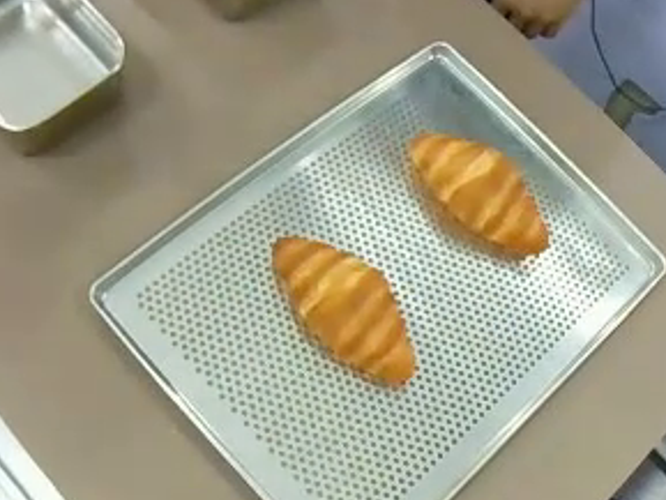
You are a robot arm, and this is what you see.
For the croissant at pixel (x=344, y=302) versus the perforated tray at pixel (x=353, y=459), the bigger one in real life is the perforated tray.
For the perforated tray at pixel (x=353, y=459) versus the croissant at pixel (x=344, y=302) in the camera frame, the vertical direction is down.
